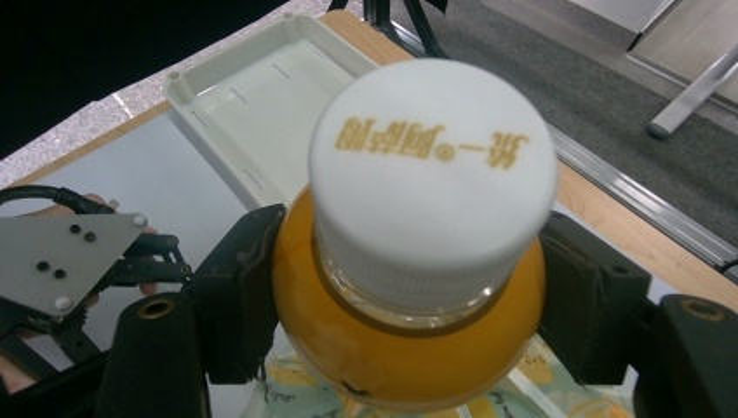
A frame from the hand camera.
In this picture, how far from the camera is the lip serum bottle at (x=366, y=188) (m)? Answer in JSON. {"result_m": null}
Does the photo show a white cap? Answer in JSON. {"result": true}
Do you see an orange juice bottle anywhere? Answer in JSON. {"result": true}
